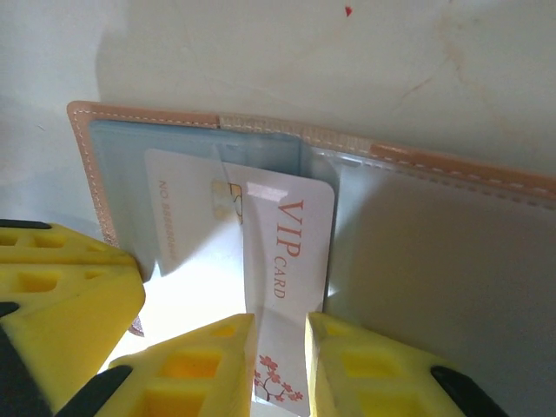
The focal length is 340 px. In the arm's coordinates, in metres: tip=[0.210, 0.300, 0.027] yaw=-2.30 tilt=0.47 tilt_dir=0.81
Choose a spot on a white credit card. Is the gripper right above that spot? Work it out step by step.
White credit card: pixel (291, 234)
Spot straight below the gripper: (287, 321)
Gap right in the image: about 0.001 m
Gap up in the image: about 0.028 m
Image right, in the arm's axes = (cos(yaw), sin(yaw)) = (cos(-2.30), sin(-2.30)) = (-0.666, -0.746)
Image up, in the arm's axes = (-sin(yaw), cos(yaw)) = (0.746, -0.666)
Move = gap right * image right + gap up * image up = 0.001 * (-0.666, -0.746) + 0.028 * (0.746, -0.666) = (0.020, -0.019) m
Goal = tip + move = (0.210, 0.300) + (0.020, -0.019) = (0.230, 0.281) m
Length of the move = sqrt(0.020^2 + (-0.019)^2) = 0.028 m
Lined up (within 0.02 m)? 0.028 >= 0.02, so no
